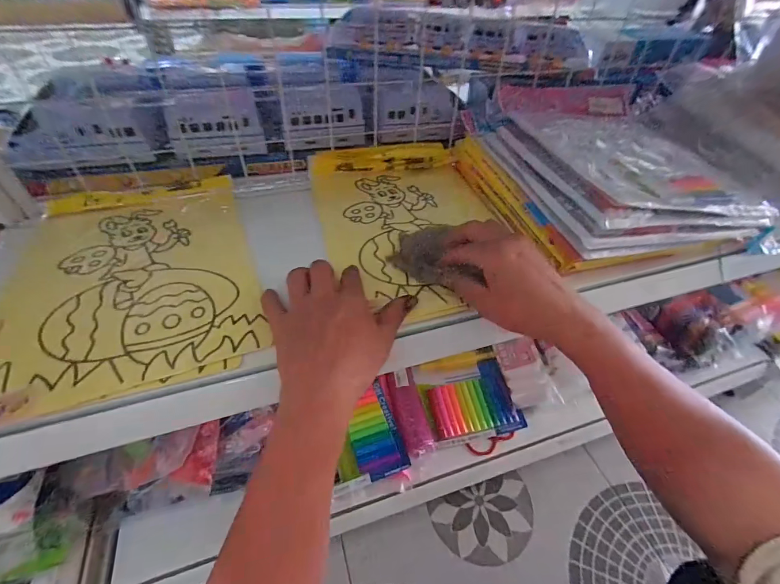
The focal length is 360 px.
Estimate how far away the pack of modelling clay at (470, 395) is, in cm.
63.6
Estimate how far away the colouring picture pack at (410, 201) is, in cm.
42.6
